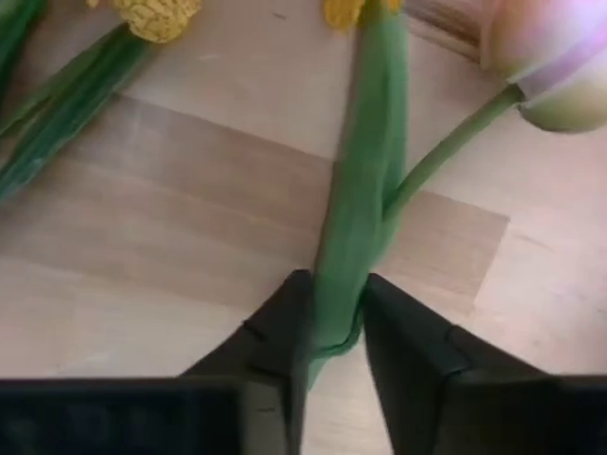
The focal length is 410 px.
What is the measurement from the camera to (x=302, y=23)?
100 millimetres

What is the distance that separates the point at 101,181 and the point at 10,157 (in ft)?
0.06

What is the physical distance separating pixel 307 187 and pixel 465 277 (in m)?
0.06

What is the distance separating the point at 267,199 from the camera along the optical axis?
108mm

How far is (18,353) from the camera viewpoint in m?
0.11

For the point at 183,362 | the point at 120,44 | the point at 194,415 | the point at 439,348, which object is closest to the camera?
the point at 194,415

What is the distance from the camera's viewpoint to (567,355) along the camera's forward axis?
143mm

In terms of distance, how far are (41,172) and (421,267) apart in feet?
0.35

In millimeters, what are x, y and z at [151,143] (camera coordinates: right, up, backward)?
(-36, 20, -99)

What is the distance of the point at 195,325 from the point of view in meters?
0.12

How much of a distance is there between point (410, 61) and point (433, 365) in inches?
3.24

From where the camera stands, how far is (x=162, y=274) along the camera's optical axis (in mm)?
109

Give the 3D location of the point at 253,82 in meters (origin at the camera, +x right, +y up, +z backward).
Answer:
(-0.013, 0.037, -0.104)

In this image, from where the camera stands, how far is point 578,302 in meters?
0.14

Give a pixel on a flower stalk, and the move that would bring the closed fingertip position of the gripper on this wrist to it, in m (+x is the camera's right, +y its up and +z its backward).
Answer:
(358, 190), offset (0.004, 0.028, -0.006)

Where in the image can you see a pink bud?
[587,57]

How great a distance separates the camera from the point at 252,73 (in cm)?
10.4

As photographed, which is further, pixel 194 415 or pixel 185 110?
pixel 185 110

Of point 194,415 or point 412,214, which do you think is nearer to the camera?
point 194,415
